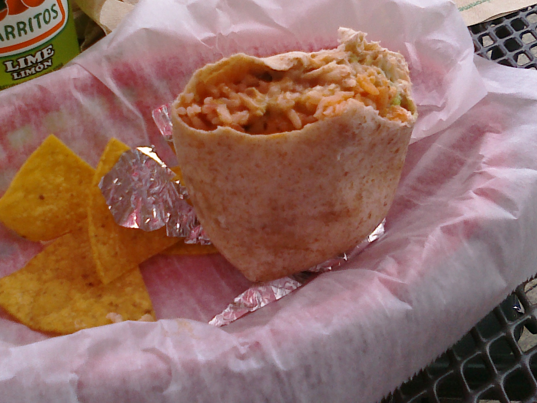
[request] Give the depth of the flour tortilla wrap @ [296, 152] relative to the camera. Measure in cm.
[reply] 29.9 centimetres
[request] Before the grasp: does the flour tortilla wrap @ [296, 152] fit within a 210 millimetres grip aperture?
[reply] yes
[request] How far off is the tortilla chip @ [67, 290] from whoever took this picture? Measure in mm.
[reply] 330 millimetres
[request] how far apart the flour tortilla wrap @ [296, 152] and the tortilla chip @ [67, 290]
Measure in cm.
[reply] 11.2 centimetres
